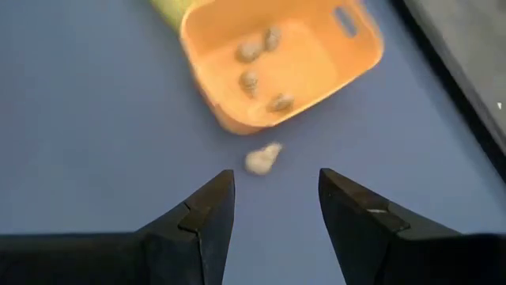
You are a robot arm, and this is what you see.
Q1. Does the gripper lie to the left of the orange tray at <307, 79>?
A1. Yep

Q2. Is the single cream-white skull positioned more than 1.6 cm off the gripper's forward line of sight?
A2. Yep

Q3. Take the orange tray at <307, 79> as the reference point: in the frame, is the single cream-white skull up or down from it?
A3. Down

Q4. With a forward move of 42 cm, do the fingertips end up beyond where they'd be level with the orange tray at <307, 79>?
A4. Yep

